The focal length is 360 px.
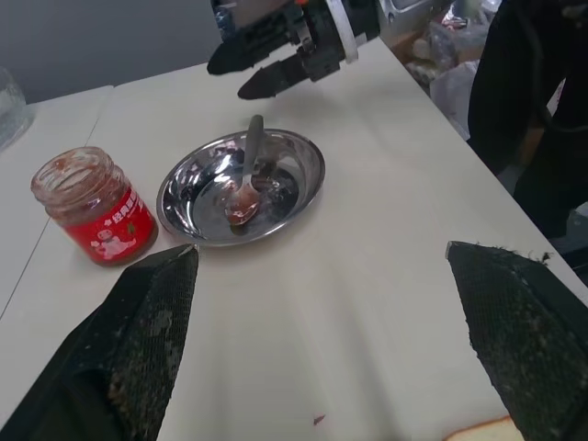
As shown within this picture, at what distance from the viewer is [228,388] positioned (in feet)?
0.672

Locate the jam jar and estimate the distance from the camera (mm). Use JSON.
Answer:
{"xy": [93, 207], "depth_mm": 245}

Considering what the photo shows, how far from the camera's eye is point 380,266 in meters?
0.243

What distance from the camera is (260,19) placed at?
0.297m

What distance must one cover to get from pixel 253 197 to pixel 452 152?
0.573ft

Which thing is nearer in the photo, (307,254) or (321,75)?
(307,254)

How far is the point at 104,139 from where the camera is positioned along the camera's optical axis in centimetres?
44.1

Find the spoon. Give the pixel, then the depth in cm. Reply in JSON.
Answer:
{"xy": [246, 185], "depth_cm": 31.4}

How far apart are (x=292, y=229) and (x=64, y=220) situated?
0.160m

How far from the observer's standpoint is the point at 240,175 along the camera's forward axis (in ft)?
1.062

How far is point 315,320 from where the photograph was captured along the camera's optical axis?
0.224 m

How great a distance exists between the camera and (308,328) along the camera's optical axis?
22.1 centimetres

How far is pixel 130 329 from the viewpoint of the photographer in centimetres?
6.1

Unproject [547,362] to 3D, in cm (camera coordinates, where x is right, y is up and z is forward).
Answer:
(4.5, -2.5, 6.3)

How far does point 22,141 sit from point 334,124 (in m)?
0.427

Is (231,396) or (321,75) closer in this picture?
(231,396)

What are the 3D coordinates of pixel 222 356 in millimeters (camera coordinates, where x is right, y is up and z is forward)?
(-43, -82, 218)

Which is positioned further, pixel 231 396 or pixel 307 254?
pixel 307 254

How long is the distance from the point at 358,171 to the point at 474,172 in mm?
92
